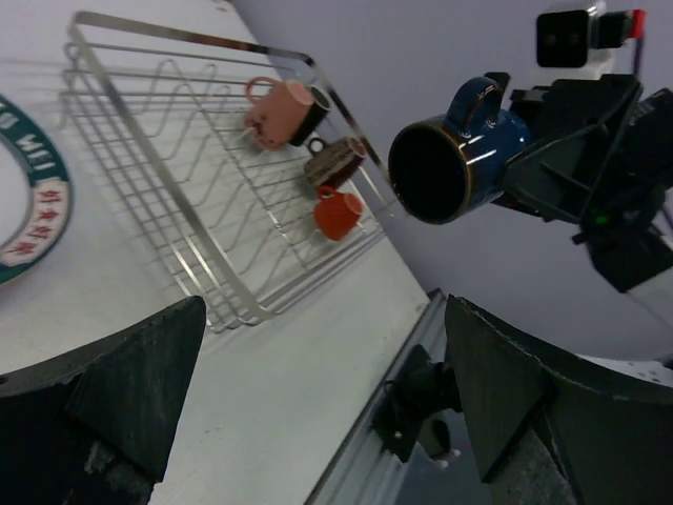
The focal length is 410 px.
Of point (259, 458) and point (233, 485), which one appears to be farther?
point (259, 458)

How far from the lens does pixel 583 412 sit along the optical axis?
62 mm

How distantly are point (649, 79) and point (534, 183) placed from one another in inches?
20.10

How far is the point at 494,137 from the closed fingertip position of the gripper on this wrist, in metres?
0.163

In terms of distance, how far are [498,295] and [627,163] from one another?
1.614 feet

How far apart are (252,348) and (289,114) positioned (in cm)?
31.2

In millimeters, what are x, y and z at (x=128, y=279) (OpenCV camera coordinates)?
(-198, 22, 376)

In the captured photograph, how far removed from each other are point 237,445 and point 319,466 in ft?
0.336

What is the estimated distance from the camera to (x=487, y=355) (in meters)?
0.104

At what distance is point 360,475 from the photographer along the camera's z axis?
46.2cm

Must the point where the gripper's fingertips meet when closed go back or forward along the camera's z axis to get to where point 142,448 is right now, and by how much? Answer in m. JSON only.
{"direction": "back", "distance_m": 0.045}

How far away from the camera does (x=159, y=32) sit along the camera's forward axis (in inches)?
16.20

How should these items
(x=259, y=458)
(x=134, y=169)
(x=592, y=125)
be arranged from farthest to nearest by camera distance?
(x=134, y=169) > (x=259, y=458) > (x=592, y=125)

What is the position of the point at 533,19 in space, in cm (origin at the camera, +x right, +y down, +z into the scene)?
(29.8, -36.9, 63.4)

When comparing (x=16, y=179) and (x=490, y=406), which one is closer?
(x=490, y=406)

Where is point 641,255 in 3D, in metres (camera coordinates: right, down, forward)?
(0.265, -0.001, 0.360)

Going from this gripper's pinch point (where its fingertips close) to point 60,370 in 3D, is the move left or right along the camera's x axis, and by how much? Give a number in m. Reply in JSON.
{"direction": "left", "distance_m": 0.049}

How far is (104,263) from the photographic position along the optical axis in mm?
367

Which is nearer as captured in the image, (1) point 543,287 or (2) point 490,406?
(2) point 490,406

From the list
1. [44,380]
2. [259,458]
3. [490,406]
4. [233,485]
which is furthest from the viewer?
[259,458]

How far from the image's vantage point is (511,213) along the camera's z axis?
73.8cm

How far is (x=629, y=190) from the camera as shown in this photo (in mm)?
347

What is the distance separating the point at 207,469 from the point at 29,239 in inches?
9.06

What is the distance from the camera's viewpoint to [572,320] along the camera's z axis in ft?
2.467

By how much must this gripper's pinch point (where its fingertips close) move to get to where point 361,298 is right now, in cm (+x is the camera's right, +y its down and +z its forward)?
(3.6, 4.1, 49.0)

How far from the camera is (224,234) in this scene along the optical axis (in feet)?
1.623

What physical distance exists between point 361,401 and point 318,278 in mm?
175
